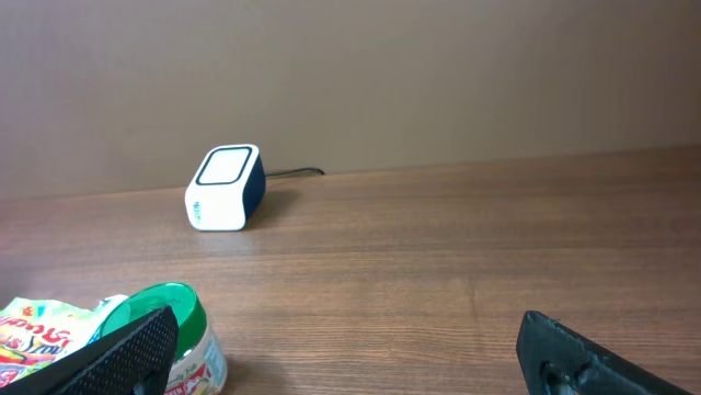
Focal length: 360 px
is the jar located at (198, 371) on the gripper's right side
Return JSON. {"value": false}
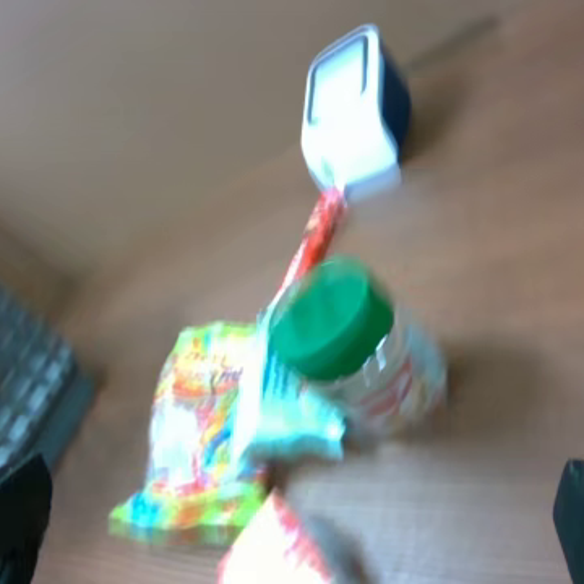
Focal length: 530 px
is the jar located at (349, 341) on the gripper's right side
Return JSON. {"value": true}
